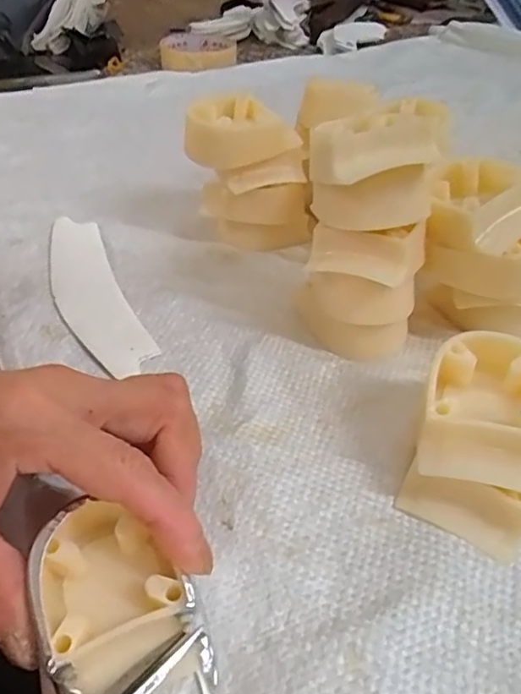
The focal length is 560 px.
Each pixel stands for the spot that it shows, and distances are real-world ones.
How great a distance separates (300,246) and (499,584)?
0.740 feet

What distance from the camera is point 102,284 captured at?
0.315 meters

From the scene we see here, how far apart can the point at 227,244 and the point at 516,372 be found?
0.194 meters

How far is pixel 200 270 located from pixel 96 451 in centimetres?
17.7

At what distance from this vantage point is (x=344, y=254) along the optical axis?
0.254m

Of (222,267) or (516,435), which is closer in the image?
(516,435)

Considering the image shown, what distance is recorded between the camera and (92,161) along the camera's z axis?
0.444m

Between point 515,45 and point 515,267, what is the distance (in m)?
0.538

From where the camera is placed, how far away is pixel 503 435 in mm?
201

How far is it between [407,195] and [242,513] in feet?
0.474

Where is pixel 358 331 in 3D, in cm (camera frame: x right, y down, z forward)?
(4.7, -0.7, 27.3)

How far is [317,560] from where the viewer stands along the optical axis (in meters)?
0.200

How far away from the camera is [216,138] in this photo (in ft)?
0.979

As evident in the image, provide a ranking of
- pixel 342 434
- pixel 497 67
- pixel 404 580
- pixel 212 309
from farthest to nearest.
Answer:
pixel 497 67, pixel 212 309, pixel 342 434, pixel 404 580

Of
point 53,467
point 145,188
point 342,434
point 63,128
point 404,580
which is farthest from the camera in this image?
point 63,128

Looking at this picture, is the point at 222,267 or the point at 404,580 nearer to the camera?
the point at 404,580

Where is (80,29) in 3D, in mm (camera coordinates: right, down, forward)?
(-196, -346, 612)

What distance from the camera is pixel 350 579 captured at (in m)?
0.195

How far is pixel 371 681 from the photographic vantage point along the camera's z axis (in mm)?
168

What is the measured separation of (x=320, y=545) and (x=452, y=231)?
5.97 inches

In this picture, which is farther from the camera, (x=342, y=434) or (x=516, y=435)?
(x=342, y=434)

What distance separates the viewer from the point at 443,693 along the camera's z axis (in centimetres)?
16.8

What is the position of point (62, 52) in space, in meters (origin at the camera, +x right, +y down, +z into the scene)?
(-0.215, -0.320, 0.611)
